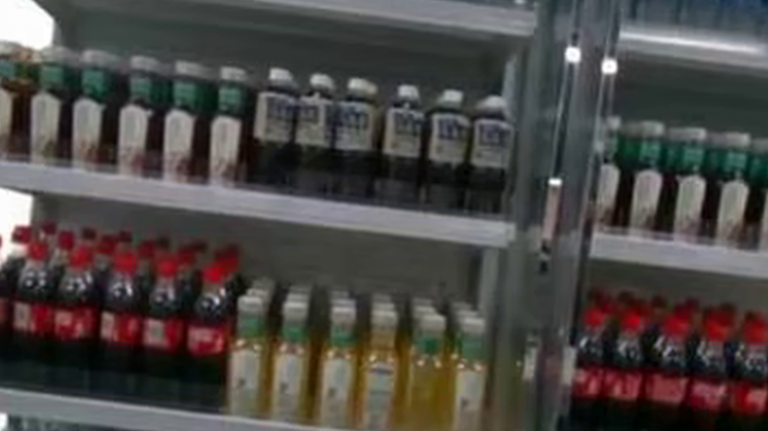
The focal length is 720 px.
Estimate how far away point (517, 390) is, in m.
1.10
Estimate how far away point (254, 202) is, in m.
1.15
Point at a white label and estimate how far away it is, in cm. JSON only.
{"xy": [132, 132], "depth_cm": 115.9}
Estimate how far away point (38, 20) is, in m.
1.66
